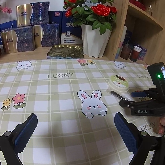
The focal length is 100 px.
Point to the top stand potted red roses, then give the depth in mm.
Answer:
(91, 10), 321 mm

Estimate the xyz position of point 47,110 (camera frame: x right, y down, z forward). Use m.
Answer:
(-0.085, 0.067, 0.215)

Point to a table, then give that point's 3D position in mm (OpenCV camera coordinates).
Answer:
(60, 91), at (-64, 26, 269)

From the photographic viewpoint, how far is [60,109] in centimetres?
22.4

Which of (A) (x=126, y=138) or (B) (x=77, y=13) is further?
(B) (x=77, y=13)

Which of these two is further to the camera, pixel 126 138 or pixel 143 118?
pixel 143 118

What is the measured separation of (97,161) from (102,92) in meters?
0.20

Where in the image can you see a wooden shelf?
[145,18]

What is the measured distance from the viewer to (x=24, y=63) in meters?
0.35

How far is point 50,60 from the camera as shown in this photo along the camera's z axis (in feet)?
1.28

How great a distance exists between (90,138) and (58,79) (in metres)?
0.21

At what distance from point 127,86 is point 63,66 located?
0.25 m

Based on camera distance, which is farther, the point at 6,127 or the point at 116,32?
the point at 116,32

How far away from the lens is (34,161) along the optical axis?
0.377 ft

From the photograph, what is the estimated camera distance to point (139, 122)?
22.0 cm

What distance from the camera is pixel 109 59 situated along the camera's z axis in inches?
22.13

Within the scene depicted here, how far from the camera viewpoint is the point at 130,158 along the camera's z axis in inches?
5.61

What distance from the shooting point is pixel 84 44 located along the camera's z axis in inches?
20.56

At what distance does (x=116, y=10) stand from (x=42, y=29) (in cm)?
46.5

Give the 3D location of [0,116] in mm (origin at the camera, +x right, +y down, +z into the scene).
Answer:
(-208, 86, 163)
